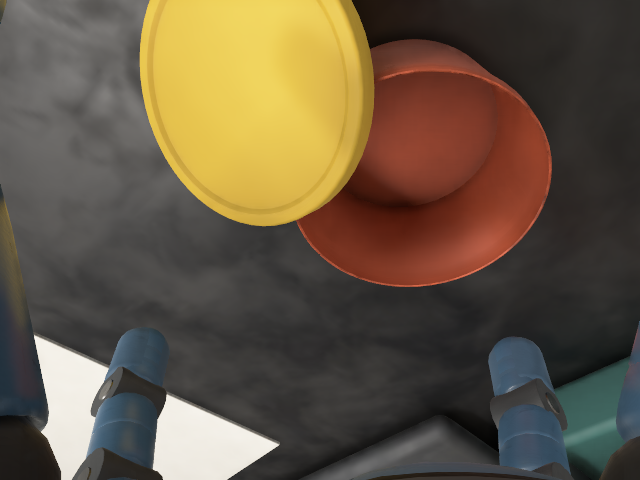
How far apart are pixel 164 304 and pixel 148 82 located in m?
0.15

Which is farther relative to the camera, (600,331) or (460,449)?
(460,449)

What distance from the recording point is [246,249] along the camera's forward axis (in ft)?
0.94

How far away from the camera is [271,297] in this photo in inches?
12.21

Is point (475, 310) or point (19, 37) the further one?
point (475, 310)

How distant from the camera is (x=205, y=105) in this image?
0.20 meters

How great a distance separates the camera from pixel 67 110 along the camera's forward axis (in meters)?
0.24

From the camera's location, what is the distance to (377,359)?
1.127 ft

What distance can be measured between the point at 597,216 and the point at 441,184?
85 mm

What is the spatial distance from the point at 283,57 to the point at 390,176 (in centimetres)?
9.4

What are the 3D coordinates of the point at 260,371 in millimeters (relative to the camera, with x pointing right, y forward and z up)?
(-41, 356, -90)

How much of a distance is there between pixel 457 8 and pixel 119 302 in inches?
9.68

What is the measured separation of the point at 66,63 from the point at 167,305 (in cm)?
15.0

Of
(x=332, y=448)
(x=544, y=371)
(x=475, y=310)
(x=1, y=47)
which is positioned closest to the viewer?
(x=544, y=371)

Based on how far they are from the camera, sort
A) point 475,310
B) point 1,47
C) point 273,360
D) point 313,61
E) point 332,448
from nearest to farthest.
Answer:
point 313,61 < point 1,47 < point 475,310 < point 273,360 < point 332,448

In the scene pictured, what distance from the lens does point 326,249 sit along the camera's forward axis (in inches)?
8.85

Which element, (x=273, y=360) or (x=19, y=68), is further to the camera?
(x=273, y=360)

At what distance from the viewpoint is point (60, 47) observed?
0.22 metres

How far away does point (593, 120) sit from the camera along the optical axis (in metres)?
0.23

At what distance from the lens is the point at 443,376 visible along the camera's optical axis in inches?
13.89

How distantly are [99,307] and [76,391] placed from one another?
0.09 metres

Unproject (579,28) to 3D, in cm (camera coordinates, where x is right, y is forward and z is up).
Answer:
(10.4, 20.9, 8.5)

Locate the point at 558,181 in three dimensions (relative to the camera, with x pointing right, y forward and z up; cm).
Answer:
(11.6, 25.4, 2.9)
